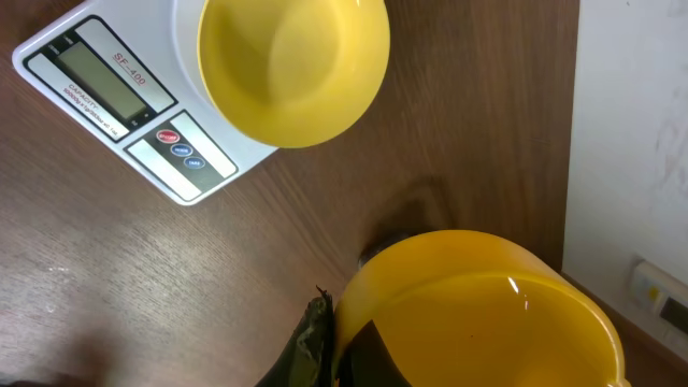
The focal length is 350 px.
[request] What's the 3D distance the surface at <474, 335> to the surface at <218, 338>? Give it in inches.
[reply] approximately 15.7 in
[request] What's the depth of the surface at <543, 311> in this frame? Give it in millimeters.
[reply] approximately 102 mm
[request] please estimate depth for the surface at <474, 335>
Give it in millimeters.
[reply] approximately 113 mm
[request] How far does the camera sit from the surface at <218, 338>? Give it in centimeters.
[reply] approximately 43.2 cm
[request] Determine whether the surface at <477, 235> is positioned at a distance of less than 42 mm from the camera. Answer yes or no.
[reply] no
